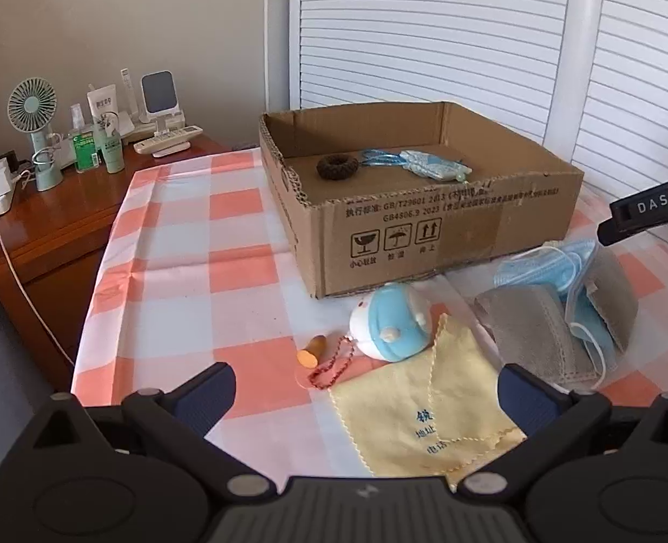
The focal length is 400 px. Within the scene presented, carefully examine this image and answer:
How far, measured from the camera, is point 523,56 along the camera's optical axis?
52.2cm

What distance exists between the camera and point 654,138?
385 millimetres

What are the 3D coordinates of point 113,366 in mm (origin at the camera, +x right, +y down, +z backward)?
(-147, 62, -234)

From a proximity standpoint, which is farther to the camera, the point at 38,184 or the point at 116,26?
the point at 116,26

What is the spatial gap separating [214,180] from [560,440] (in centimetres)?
45.5

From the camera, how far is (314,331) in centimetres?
27.0

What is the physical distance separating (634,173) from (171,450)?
59.4 cm

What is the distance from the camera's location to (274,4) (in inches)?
35.06

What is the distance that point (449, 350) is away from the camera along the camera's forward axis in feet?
0.782

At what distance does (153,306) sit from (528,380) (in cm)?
26.4

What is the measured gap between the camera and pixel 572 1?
386 mm

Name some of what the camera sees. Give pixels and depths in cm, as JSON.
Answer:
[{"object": "blue plush toy", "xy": [390, 327], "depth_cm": 22.0}, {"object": "yellow cloth", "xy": [414, 417], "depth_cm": 21.3}, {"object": "cardboard box", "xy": [425, 227], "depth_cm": 27.8}]

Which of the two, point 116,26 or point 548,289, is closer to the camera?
point 548,289

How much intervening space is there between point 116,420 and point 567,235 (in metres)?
0.399

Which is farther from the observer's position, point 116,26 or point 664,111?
point 116,26

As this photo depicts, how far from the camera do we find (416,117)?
49.1 cm

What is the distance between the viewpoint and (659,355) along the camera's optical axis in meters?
0.225

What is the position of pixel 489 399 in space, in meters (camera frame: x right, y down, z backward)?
(0.089, 0.074, -0.213)
